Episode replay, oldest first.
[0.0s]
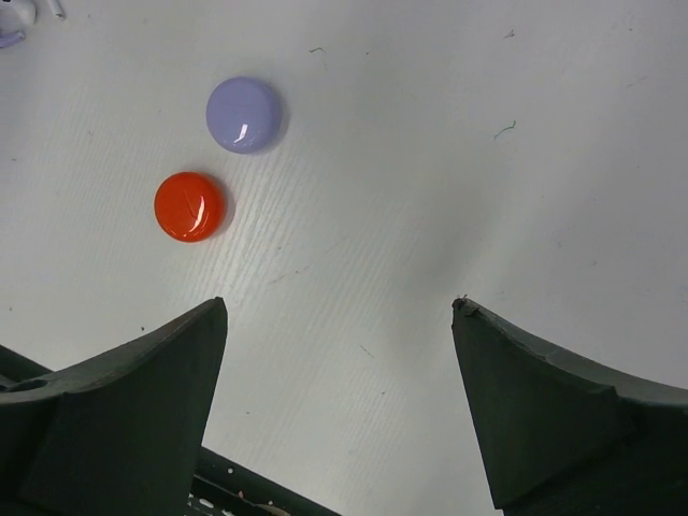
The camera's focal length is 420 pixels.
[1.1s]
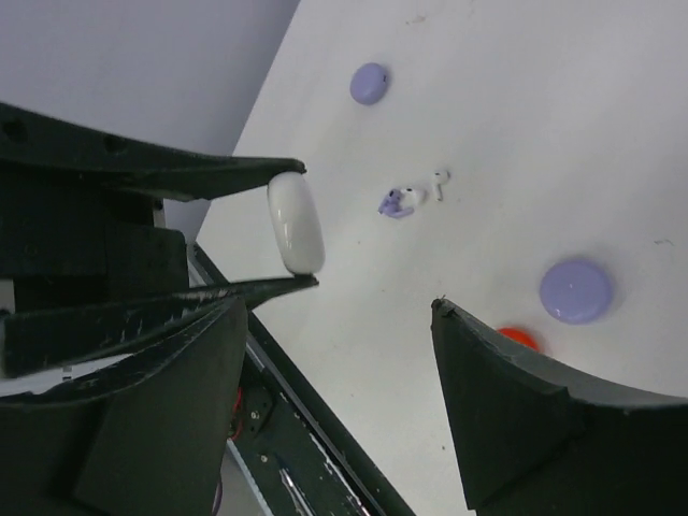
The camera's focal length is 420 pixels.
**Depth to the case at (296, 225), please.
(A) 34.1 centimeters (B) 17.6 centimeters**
B

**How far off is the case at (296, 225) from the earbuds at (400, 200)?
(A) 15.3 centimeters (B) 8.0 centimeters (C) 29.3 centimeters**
C

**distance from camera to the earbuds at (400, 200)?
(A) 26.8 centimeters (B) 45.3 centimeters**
B

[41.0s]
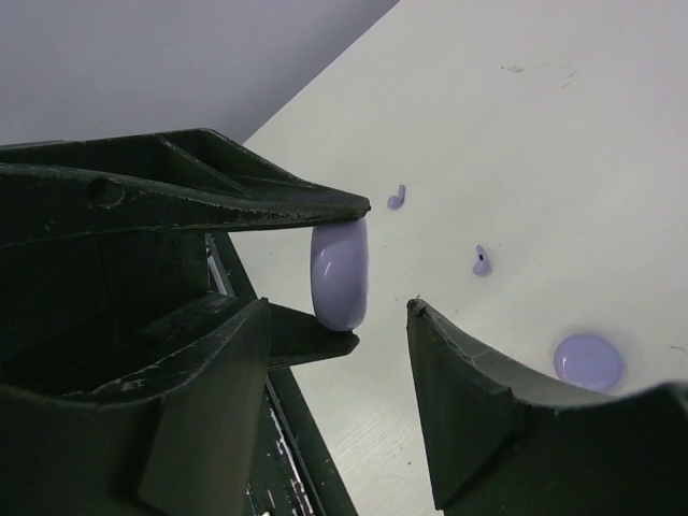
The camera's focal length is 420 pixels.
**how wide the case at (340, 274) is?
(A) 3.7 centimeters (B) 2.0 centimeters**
B

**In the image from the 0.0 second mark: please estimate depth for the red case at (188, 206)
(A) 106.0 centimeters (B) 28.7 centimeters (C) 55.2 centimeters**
B

